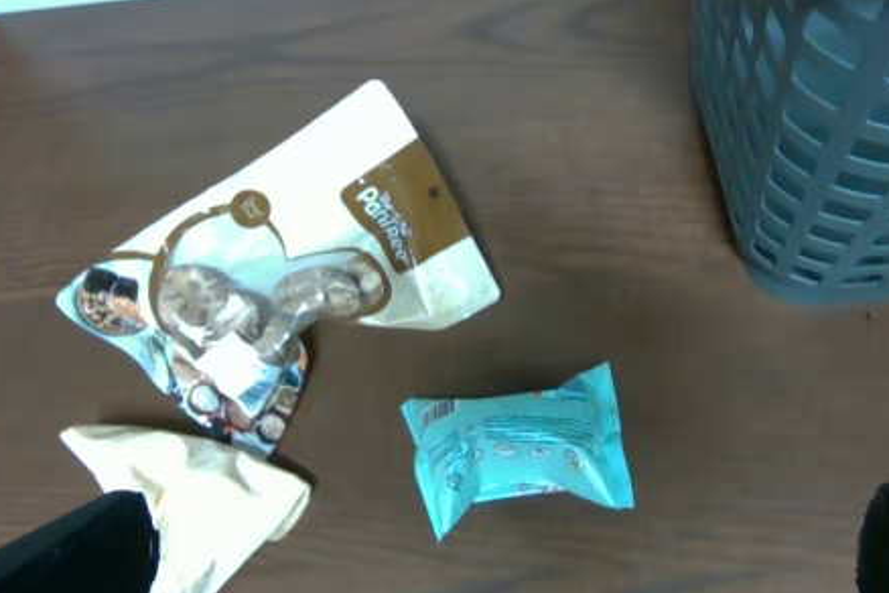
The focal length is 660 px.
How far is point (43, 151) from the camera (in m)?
0.575
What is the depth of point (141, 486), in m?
0.361
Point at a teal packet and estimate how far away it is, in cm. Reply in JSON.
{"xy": [522, 445], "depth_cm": 34.4}
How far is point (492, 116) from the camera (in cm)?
51.4
